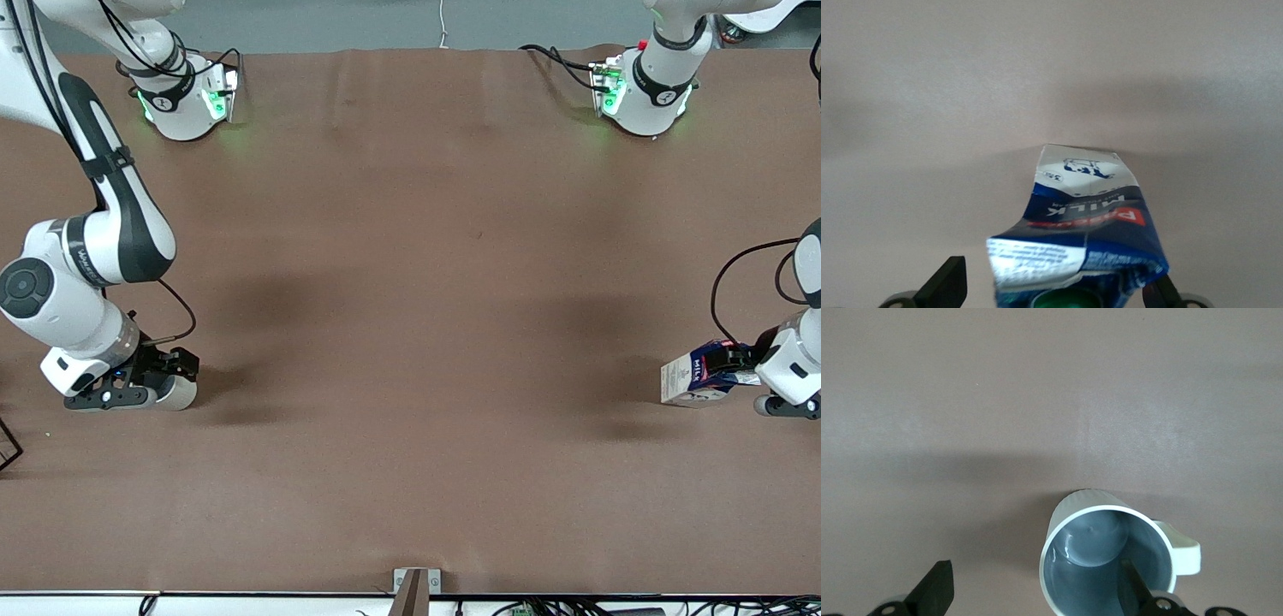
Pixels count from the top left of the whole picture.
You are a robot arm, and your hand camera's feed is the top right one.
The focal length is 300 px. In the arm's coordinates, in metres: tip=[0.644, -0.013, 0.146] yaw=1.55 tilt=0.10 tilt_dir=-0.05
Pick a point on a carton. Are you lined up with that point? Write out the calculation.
Carton: at (1079, 231)
Going straight down, the gripper lands at: (1054, 277)
Gap right in the picture ≈ 0.014 m
Gap up in the picture ≈ 0.044 m
Picture right, in the arm's axes = (cos(yaw), sin(yaw)) = (cos(1.55), sin(1.55)) = (0.021, 1.000)
Picture up, in the arm's axes = (-sin(yaw), cos(yaw)) = (-1.000, 0.021)
Move = gap right * picture right + gap up * picture up = 0.014 * (0.021, 1.000) + 0.044 * (-1.000, 0.021) = (-0.044, 0.015) m
New position = tip + move = (0.644, -0.013) + (-0.044, 0.015) = (0.600, 0.002) m
Distance to move = sqrt((-0.044)^2 + 0.015^2) = 0.046 m
Lined up (within 0.02 m)? 0.046 >= 0.02, so no
